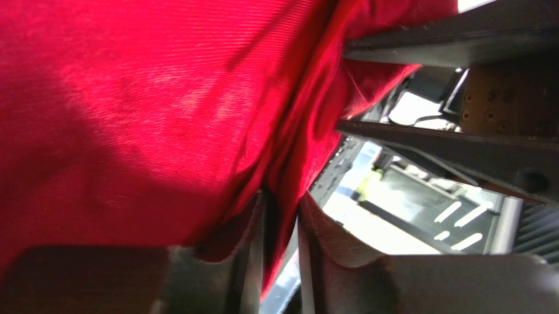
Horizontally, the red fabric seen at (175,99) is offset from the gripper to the left.
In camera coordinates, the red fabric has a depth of 3 inches.
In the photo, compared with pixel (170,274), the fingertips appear higher.
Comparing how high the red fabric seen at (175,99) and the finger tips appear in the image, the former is higher.
